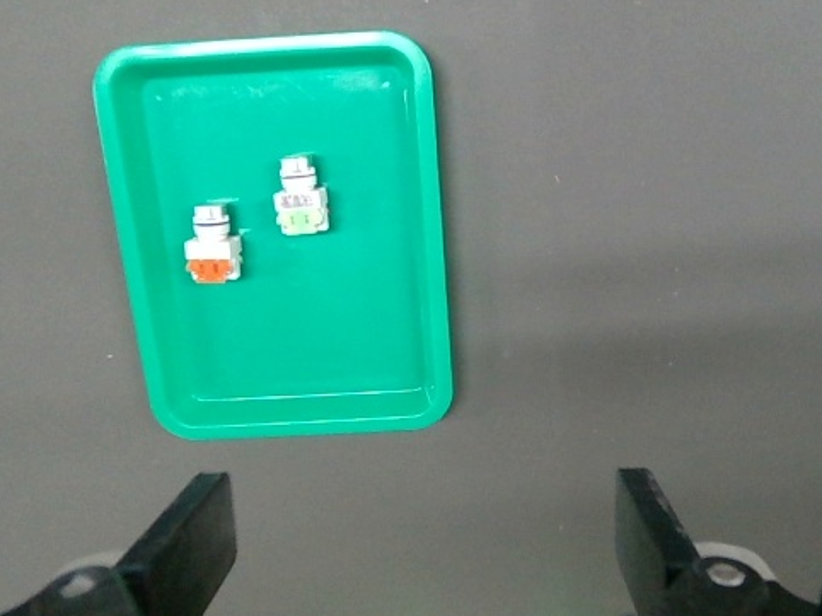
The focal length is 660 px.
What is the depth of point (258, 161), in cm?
55.0
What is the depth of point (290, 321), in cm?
58.4
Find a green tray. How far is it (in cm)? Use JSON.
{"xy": [324, 342], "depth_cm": 58.8}
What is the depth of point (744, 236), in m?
0.566
